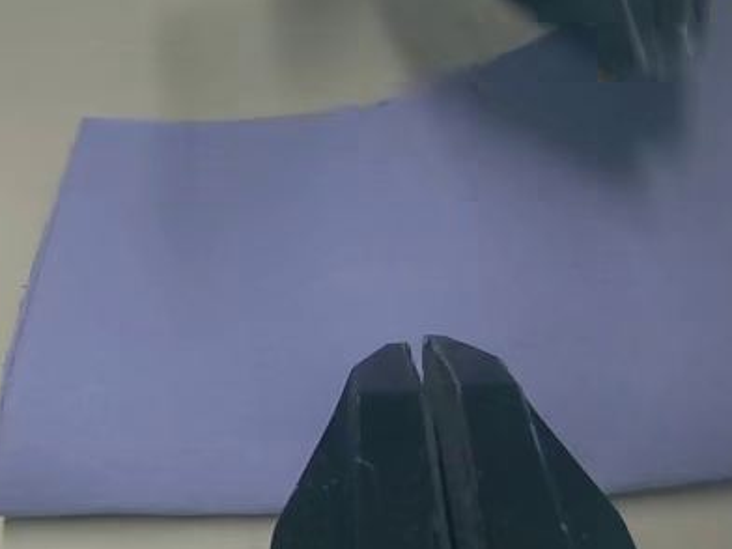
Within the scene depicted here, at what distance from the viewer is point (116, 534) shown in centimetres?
9.1

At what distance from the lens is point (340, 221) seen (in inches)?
4.37

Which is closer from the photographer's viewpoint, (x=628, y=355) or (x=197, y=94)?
(x=628, y=355)

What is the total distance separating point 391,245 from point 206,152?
0.038m

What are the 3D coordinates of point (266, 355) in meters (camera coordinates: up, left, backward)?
(-0.011, 0.014, -0.101)

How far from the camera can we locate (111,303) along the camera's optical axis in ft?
0.349

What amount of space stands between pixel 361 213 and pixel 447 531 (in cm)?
6.0

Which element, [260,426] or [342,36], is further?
[342,36]

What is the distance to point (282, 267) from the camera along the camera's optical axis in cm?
10.8

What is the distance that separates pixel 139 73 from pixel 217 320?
5.8 centimetres

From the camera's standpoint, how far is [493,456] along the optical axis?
0.066 metres

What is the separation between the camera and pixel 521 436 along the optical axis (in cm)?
6.8

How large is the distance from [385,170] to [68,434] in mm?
60

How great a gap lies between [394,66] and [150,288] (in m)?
0.058

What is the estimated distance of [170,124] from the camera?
12.8cm

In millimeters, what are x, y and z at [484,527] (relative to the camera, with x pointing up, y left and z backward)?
(-21, -10, -60)

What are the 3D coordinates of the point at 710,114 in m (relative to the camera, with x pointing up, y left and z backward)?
(0.023, -0.051, -0.108)

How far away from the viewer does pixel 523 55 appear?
12.3 centimetres

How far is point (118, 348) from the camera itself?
10.3 centimetres

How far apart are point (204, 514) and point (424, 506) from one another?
4.0cm
